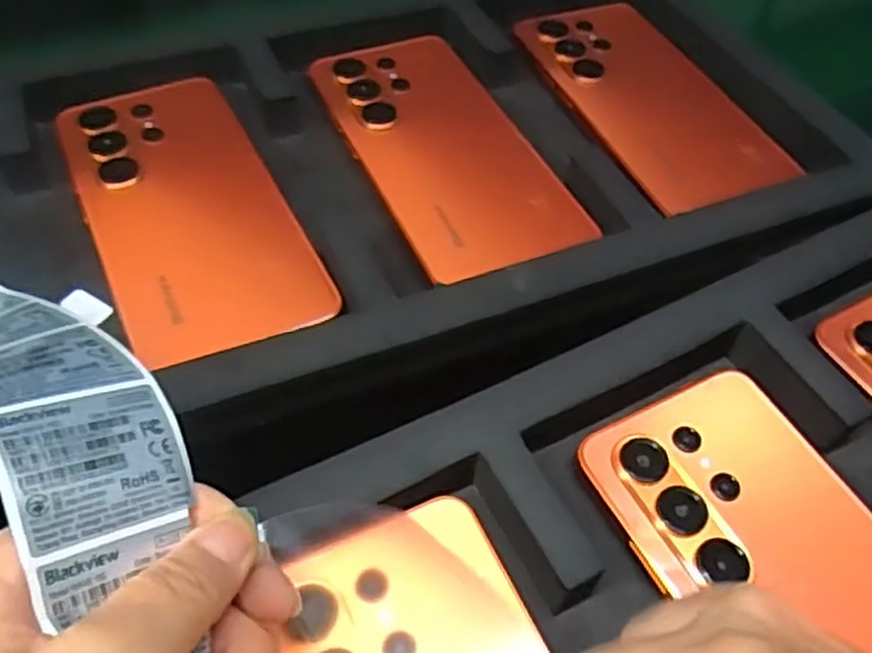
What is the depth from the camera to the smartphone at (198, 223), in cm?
30.8
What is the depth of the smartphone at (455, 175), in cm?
34.3
